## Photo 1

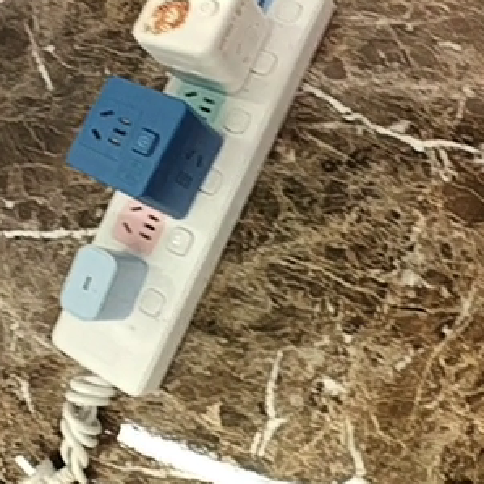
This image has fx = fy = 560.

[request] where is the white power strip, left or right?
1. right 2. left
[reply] 2. left
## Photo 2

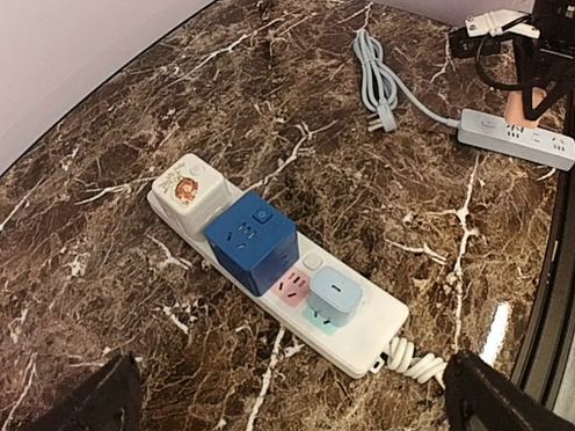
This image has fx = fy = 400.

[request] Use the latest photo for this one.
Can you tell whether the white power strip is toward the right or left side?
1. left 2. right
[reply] 2. right
